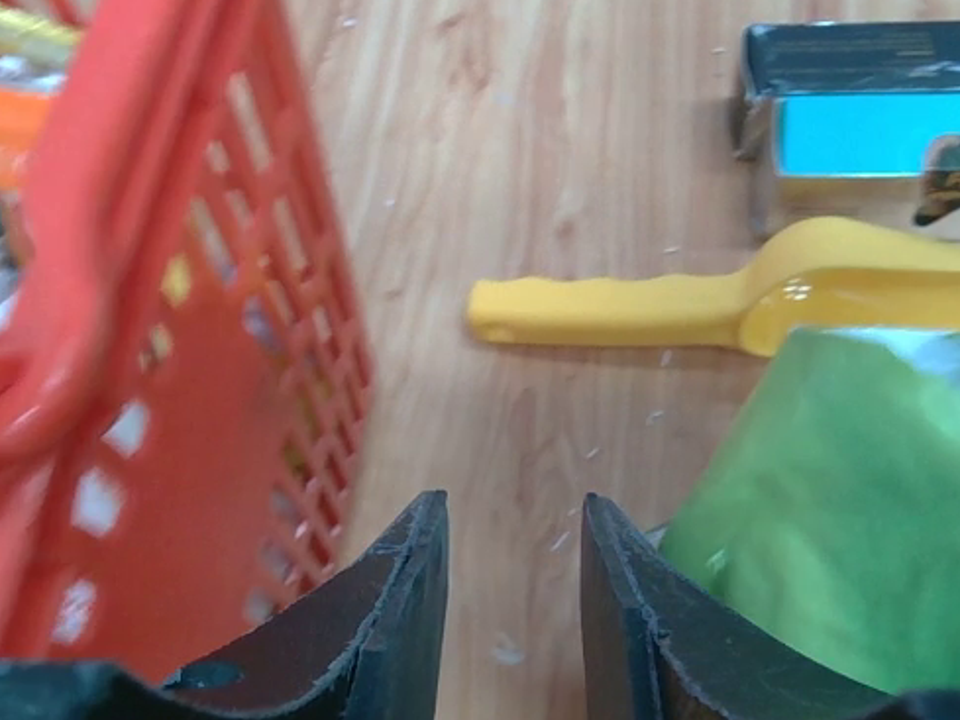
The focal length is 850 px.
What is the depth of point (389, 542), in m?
0.119
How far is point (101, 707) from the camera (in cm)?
3.3
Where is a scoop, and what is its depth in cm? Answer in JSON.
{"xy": [843, 273], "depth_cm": 30.9}
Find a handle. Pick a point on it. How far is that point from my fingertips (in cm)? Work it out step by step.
Where the fingertips would meet: pixel (511, 514), depth ~ 14.9 cm
Handle: pixel (674, 308), depth ~ 33.5 cm
Forward = object depth - fingertip depth = 33.5 - 14.9 = 18.6 cm
Right of the fingertips ~ 6.2 cm
Down from the fingertips ~ -5.9 cm
Distance = sqrt(forward**2 + right**2 + down**2) = sqrt(18.6**2 + 6.2**2 + (-5.9)**2) = 20.5 cm
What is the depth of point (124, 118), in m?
0.121
